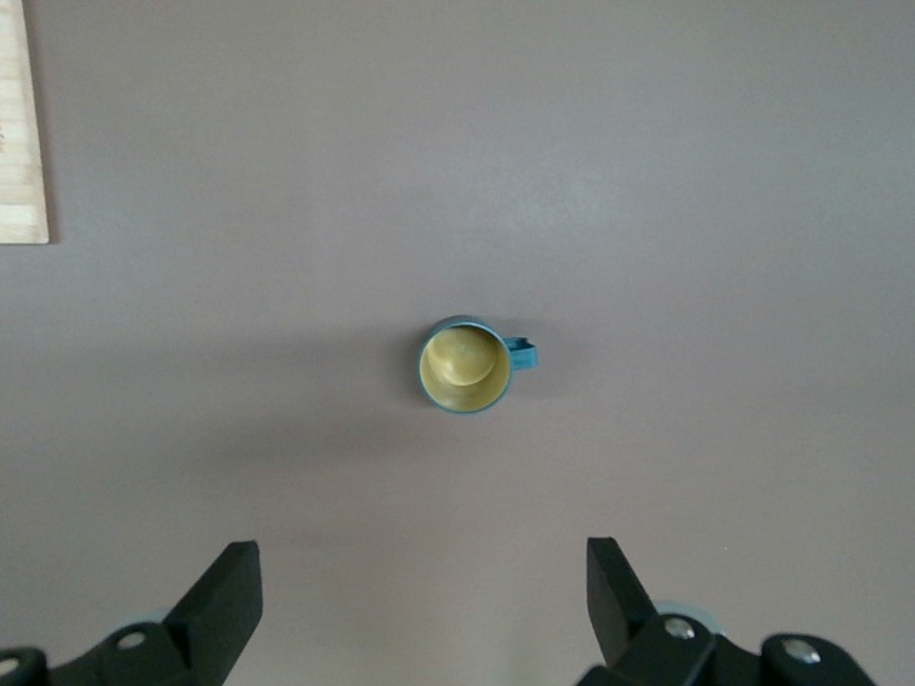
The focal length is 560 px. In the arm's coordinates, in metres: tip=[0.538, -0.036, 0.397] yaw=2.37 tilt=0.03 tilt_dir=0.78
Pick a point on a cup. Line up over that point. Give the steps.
Cup: pixel (468, 363)
Going straight down, the gripper lands at: (446, 347)
Gap right in the picture ≈ 0.022 m
Gap up in the picture ≈ -0.016 m
Picture right, in the arm's axes = (cos(yaw), sin(yaw)) = (cos(2.37), sin(2.37)) = (-0.717, 0.697)
Picture up, in the arm's axes = (-sin(yaw), cos(yaw)) = (-0.697, -0.717)
Move = gap right · picture right + gap up · picture up = 0.022 · (-0.717, 0.697) + (-0.016) · (-0.697, -0.717) = (-0.005, 0.027) m
Target = tip + move = (0.538, -0.036) + (-0.005, 0.027) = (0.533, -0.009) m
Distance to move = √((-0.005)² + 0.027²) = 0.027 m
Already lined up (within 0.02 m)? 0.027 ≥ 0.02, so no
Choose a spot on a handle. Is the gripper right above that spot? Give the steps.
Handle: pixel (522, 350)
Going straight down, the gripper lands at: (446, 347)
Gap right in the picture ≈ 0.069 m
Gap up in the picture ≈ 0.005 m
Picture right, in the arm's axes = (cos(yaw), sin(yaw)) = (cos(2.37), sin(2.37)) = (-0.717, 0.697)
Picture up, in the arm's axes = (-sin(yaw), cos(yaw)) = (-0.697, -0.717)
Move = gap right · picture right + gap up · picture up = 0.069 · (-0.717, 0.697) + 0.005 · (-0.697, -0.717) = (-0.053, 0.045) m
Target = tip + move = (0.538, -0.036) + (-0.053, 0.045) = (0.485, 0.009) m
Distance to move = √((-0.053)² + 0.045²) = 0.070 m
Lined up (within 0.02 m)? 0.070 ≥ 0.02, so no
